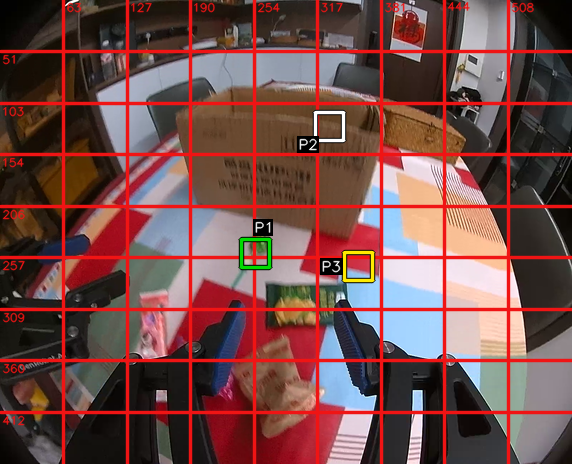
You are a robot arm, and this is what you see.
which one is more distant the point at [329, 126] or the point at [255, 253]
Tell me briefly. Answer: It's the point at [255, 253].
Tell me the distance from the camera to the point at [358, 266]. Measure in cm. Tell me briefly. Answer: About 26.0 cm from the camera.
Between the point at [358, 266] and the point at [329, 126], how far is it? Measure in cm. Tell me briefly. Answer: About 16.5 cm.
